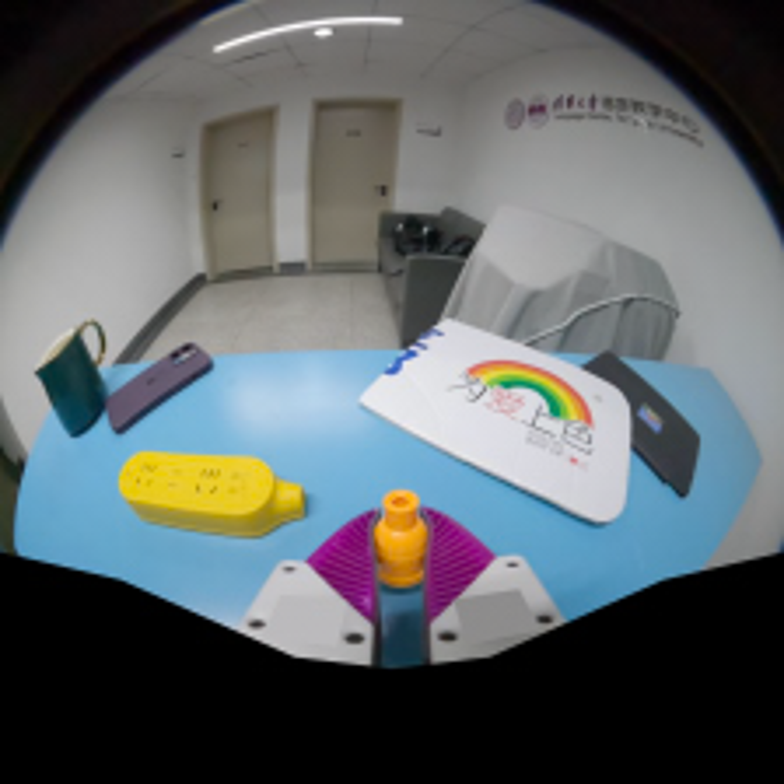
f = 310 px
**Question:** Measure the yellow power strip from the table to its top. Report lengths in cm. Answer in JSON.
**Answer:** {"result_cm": 3.4}

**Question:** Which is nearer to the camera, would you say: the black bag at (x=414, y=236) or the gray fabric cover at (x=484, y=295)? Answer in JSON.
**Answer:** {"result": "gray fabric cover"}

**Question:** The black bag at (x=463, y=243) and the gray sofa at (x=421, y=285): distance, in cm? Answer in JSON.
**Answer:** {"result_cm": 65.7}

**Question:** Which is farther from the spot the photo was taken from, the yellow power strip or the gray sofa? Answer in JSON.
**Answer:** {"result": "gray sofa"}

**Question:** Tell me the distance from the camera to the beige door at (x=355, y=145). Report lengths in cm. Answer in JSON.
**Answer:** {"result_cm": 241.9}

